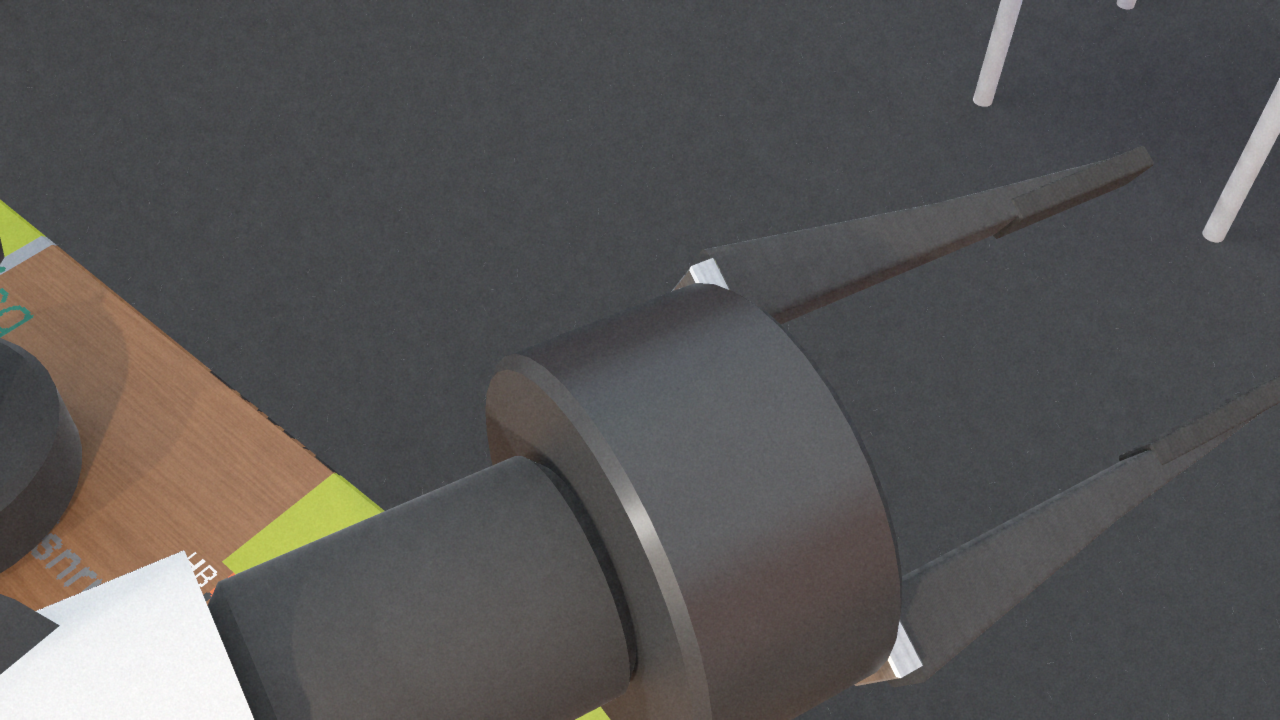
Query: Distance of the surface at (121, 658) from the lens (m)? Reply in plain English.
Result: The distance between the lens and the surface at (121, 658) is 0.18 m.
Query: Distance of the surface at (847, 34) from the lens (m)? Reply in plain English.
Result: The distance between the lens and the surface at (847, 34) is 1.95 m.
Query: Distance of the surface at (657, 102) from the lens (m)? Reply in plain English.
Result: The distance between the lens and the surface at (657, 102) is 1.83 m.
Query: Distance of the surface at (981, 641) from the lens (m)? Reply in plain English.
Result: The distance between the lens and the surface at (981, 641) is 1.27 m.
